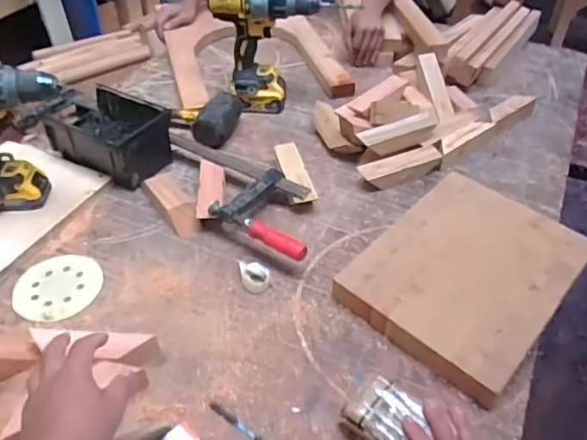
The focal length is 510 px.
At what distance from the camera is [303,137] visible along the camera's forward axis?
3.442 ft

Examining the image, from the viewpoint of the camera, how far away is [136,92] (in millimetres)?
1159

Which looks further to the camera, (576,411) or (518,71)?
(576,411)

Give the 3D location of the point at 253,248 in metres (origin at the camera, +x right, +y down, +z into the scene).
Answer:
(-0.064, 0.046, 0.823)

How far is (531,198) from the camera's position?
91.0cm

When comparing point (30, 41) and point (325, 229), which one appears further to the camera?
point (30, 41)

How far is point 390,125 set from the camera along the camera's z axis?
930 mm

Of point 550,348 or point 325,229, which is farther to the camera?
point 550,348

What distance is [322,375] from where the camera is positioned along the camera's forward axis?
2.157 feet

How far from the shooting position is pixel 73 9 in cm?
195.9

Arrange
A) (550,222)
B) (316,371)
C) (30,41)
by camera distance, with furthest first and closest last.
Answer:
1. (30,41)
2. (550,222)
3. (316,371)

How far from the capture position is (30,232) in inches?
32.96

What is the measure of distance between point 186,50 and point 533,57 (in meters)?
0.866

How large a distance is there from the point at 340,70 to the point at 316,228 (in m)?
0.495

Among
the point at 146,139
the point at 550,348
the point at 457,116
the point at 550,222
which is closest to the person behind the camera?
the point at 550,222

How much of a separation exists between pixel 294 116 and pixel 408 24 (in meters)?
0.385

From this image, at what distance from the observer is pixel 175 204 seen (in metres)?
0.835

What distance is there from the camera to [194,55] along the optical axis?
1.263 metres

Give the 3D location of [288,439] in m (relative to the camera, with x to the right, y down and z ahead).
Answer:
(-0.005, 0.256, 0.599)

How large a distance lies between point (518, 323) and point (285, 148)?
0.497m

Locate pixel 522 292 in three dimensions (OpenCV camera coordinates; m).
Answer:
(0.313, 0.100, 0.691)

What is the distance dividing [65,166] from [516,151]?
85.0 cm

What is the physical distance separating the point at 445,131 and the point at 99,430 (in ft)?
2.589
